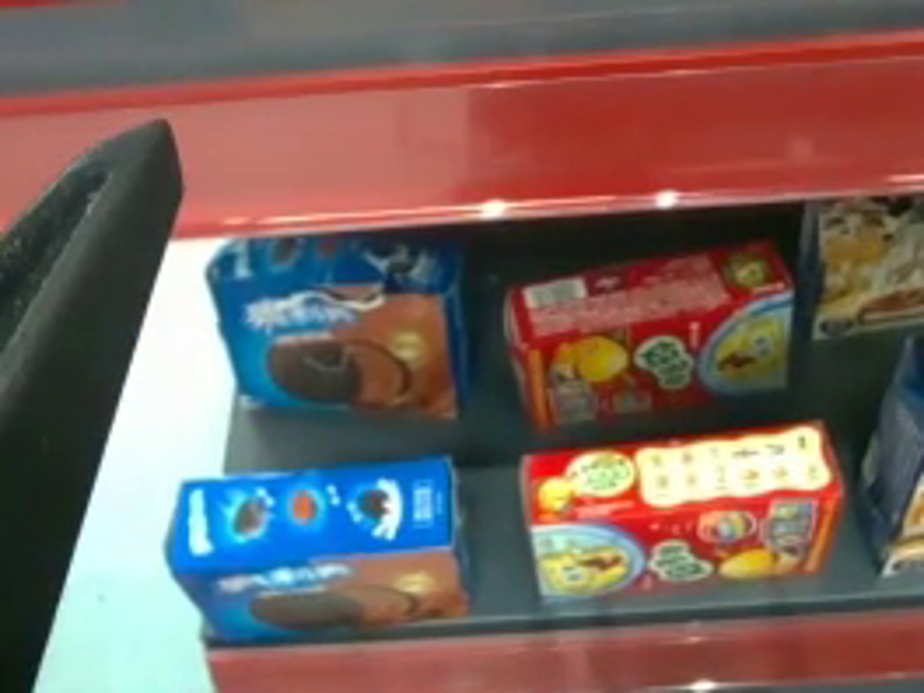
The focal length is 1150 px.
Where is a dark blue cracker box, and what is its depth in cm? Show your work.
Pixel: (309, 554)
Edges: (173, 566), (458, 536)
Size in the image = √((458 − 173)² + (566 − 536)²) = 287 px
Real size ≈ 12.7 cm
Distance = focal length × real size / size in the image = 1150 × 12.7 / 287 = 50.9 cm
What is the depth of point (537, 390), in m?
0.59
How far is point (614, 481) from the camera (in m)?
0.52
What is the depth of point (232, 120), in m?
0.26
